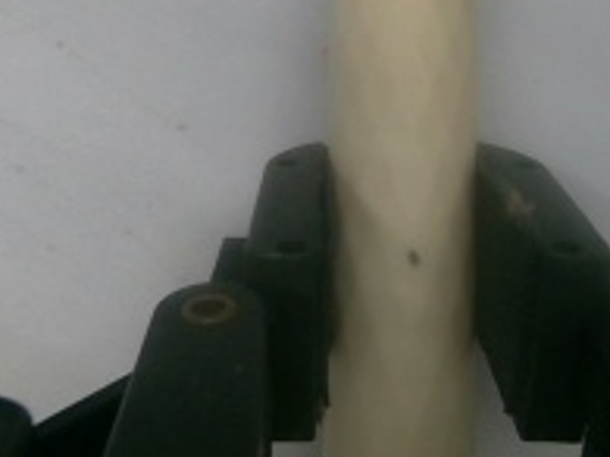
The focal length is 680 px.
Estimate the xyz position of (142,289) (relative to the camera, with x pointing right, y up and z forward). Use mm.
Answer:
(-27, -10, 116)

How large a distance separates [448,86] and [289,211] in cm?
2.8

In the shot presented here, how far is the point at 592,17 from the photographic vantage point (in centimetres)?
12.0

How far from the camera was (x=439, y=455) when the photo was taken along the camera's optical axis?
3.30 inches

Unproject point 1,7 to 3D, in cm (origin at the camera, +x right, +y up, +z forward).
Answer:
(-5.7, 4.1, 12.8)

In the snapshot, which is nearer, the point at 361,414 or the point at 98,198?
the point at 361,414

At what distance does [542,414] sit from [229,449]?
1.57 inches

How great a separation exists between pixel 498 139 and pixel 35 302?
83 millimetres

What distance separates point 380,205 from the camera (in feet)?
0.29

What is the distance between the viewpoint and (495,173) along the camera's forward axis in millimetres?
87

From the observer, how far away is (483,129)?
0.12 m

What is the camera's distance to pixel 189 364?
0.07 meters

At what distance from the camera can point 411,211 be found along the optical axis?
8.7 centimetres

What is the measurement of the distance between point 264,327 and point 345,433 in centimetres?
2.4

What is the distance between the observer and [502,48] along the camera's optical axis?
120 mm

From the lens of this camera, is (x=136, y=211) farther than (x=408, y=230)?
Yes

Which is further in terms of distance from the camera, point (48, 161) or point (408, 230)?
point (48, 161)

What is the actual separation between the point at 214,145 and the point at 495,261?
57 mm

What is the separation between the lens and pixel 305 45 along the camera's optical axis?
12.3 centimetres

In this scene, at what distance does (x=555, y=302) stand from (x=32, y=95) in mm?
97

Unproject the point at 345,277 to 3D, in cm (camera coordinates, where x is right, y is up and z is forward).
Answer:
(0.5, -0.6, 8.9)
